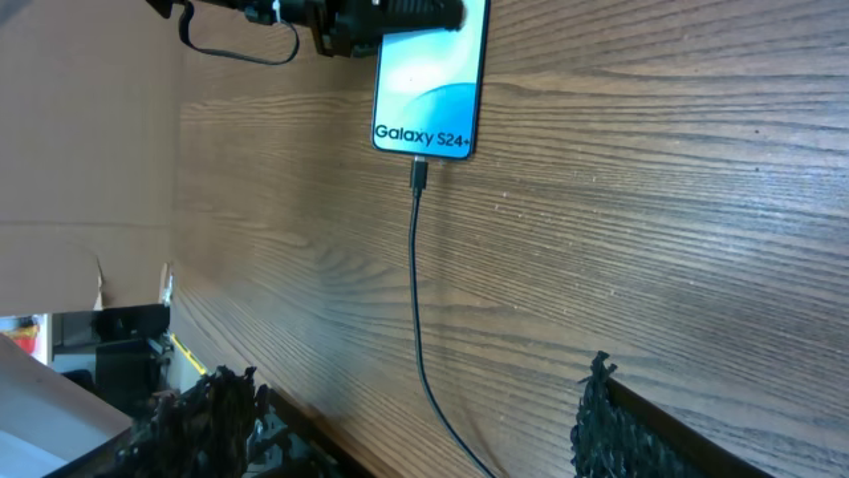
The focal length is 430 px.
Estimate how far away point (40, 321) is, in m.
2.453
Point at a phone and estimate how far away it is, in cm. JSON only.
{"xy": [431, 59], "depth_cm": 32.4}
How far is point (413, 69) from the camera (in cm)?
32.8
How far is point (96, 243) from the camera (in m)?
0.710
